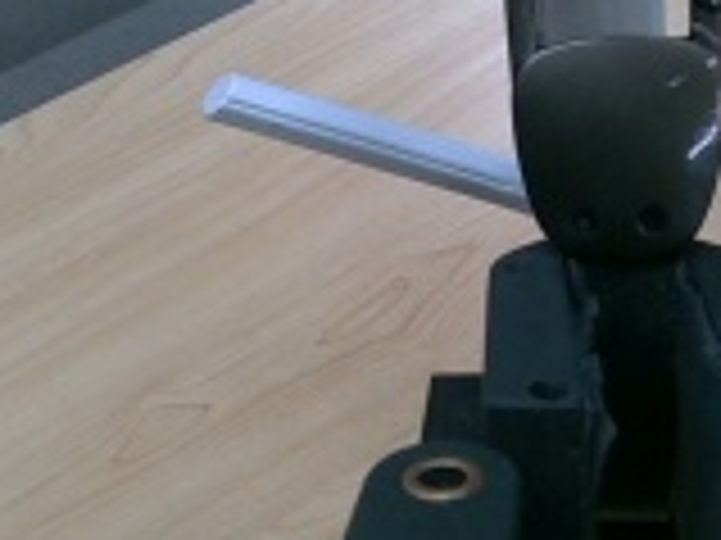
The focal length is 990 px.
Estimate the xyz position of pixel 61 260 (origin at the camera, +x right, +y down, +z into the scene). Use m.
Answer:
(-0.105, -0.003, 0.375)

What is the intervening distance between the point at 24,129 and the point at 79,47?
47.67 inches

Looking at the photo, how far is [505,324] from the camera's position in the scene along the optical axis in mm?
92

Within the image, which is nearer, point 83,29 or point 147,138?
point 147,138

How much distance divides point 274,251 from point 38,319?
0.083 metres

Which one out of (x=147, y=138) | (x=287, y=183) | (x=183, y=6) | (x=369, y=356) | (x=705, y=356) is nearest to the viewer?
(x=705, y=356)

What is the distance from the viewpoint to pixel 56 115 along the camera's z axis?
0.433 metres

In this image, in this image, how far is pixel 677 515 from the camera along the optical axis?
9.2cm

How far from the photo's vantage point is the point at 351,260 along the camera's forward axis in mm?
340

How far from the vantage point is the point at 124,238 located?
374 mm

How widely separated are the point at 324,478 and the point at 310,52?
0.204 meters

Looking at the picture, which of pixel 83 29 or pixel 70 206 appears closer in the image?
pixel 70 206

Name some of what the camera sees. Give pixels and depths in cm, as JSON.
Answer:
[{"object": "key fob", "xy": [614, 142], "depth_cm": 10.0}]

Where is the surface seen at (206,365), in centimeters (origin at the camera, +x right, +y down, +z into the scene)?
(-4.7, 3.0, 32.5)

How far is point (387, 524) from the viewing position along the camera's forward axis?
0.226 ft

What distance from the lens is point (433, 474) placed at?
0.075m

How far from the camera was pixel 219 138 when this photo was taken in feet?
1.310

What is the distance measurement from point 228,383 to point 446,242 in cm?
8.4
